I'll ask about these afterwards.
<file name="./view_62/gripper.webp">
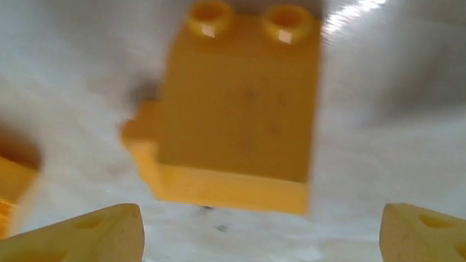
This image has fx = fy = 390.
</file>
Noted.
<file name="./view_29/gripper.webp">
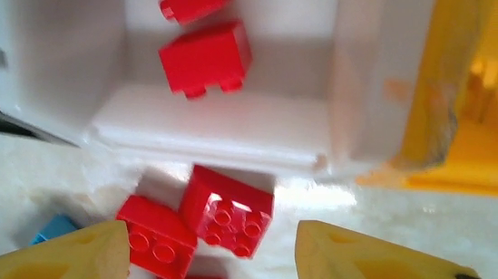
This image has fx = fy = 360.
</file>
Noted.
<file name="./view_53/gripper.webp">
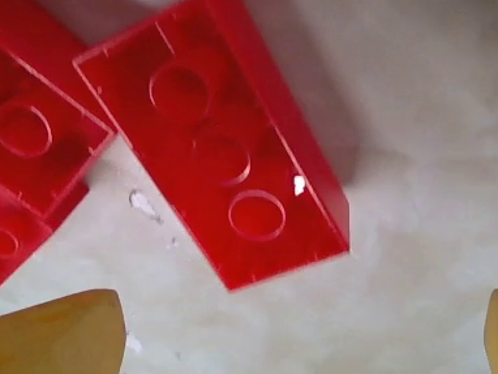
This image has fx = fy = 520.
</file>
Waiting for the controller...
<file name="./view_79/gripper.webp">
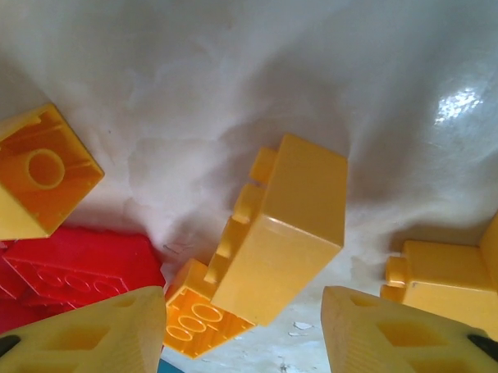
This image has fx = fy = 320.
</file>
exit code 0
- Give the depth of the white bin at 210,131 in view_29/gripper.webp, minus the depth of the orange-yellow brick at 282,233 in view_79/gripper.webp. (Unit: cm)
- 7.3 centimeters
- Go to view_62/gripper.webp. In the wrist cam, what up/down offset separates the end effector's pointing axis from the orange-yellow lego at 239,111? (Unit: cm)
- Up 3.3 centimeters
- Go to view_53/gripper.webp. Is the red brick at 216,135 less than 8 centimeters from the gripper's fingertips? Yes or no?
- Yes
